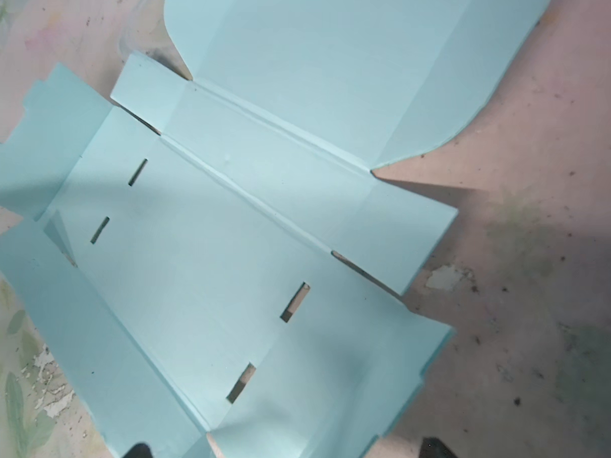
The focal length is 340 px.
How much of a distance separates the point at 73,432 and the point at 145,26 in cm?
28.2

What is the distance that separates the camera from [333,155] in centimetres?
17.8

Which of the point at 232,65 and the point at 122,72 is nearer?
the point at 232,65

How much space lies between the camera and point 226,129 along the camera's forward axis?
0.691 feet

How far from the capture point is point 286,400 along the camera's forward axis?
5.92 inches

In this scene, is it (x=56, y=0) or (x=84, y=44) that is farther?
(x=56, y=0)

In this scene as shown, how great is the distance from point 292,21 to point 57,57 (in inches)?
9.98

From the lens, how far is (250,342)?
166 mm

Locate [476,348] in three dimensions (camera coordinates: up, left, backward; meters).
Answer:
(-0.044, -0.065, -0.133)

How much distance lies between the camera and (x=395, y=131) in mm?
167

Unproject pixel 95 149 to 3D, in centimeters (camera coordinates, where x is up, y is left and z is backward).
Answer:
(5.6, 16.0, -25.4)

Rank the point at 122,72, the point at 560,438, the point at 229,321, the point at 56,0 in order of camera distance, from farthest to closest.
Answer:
the point at 56,0
the point at 122,72
the point at 229,321
the point at 560,438

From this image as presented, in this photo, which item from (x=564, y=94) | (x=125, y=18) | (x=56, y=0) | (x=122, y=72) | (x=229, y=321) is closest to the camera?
(x=564, y=94)

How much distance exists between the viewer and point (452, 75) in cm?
16.3

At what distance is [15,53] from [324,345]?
0.440 meters

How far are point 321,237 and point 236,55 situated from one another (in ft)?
0.418

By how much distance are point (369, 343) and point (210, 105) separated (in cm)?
16.5

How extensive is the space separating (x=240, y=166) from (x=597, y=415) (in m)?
0.184

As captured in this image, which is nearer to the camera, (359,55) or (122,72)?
(359,55)

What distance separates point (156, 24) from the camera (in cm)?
26.4

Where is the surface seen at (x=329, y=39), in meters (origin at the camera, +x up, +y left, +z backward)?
(0.094, -0.012, -0.195)

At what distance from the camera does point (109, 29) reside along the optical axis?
0.291 m

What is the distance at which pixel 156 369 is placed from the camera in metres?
0.180
